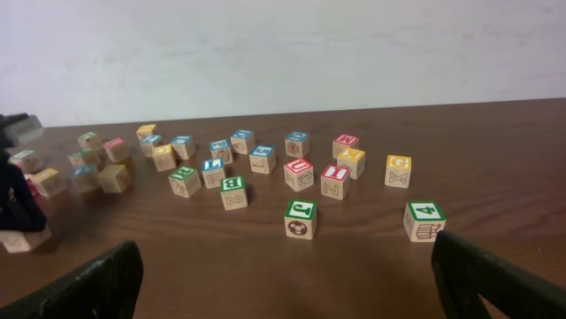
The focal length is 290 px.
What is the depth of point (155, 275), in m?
0.295
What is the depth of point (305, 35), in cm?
54.0
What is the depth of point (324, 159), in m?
0.451
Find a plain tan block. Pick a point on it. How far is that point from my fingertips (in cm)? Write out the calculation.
Where the fingertips would meet: pixel (279, 263), depth ≈ 9.5 cm
Plain tan block: pixel (115, 180), depth ≈ 41.4 cm
Forward = object depth - fingertip depth = 41.4 - 9.5 = 31.9 cm
Right of the fingertips ≈ -23.9 cm
Down from the fingertips ≈ -0.3 cm
Total distance = √(forward² + right² + down²) = √(31.9² + (-23.9)² + (-0.3)²) = 39.9 cm
